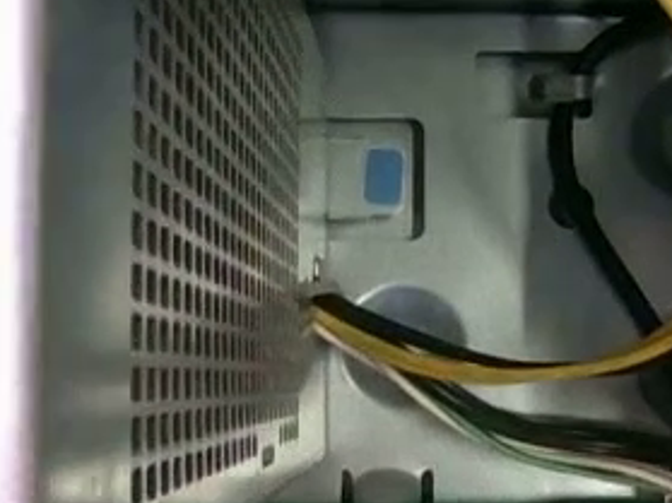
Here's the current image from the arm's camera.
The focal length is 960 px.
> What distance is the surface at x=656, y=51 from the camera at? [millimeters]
212 mm
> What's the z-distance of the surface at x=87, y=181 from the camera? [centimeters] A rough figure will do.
7 cm
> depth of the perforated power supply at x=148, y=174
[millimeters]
85 mm
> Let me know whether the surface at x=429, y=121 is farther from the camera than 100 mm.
yes
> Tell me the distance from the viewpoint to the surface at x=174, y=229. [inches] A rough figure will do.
4 in
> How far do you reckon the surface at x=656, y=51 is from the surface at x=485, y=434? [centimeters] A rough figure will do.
9 cm
